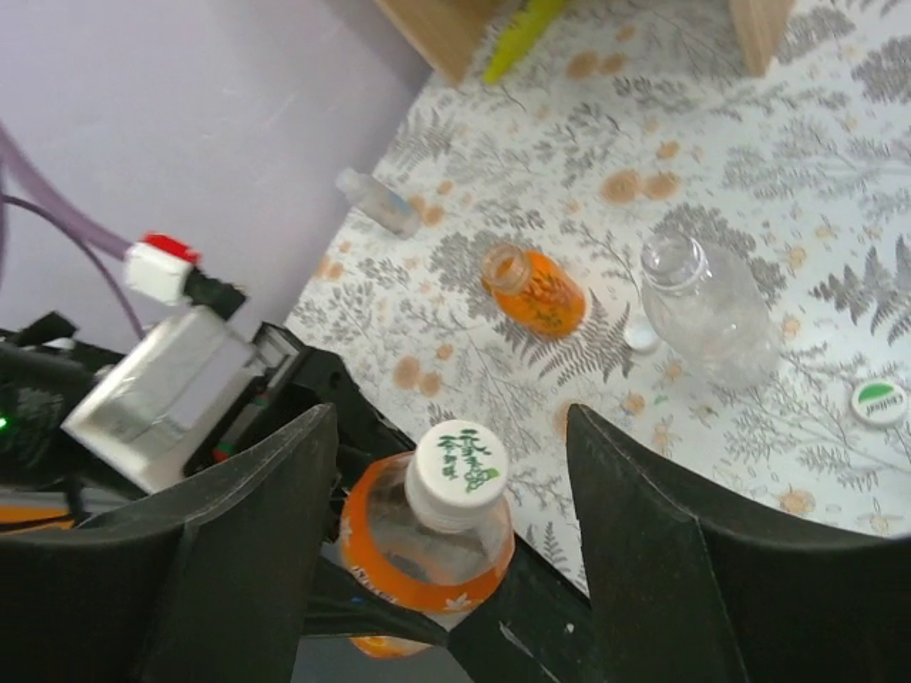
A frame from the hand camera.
[request] If this image were rotated a full 360 degrees, on which side of the green-and-white cap near 877,401 would the slim orange bottle near 533,290 be, right or left?
[reply] left
[request] Which side of the green-and-white cap near 877,401, right or left from the camera's view, is nearer to the white cap near 457,475 for a hand to reach in?
[reply] left
[request] If a depth map placed the slim orange bottle near 533,290 at the distance where the white cap near 457,475 really is, would the mapped distance for the slim orange bottle near 533,290 be too high or too low?
[reply] too low
[request] Using a camera frame where z increases straight out from the lens, is the z value of the slim orange bottle near 533,290 smaller than that of the white cap near 457,475?
[reply] no
[request] Scanning the photo bottom row first and moving up, which gets encountered later, the slim orange bottle near 533,290 or the white cap near 457,475?
[reply] the slim orange bottle
[request] If the white cap near 457,475 and the slim orange bottle near 533,290 were each packed in a box cut exactly to size, which box would the slim orange bottle near 533,290 go into, the bigger box or the smaller box?
[reply] the bigger box
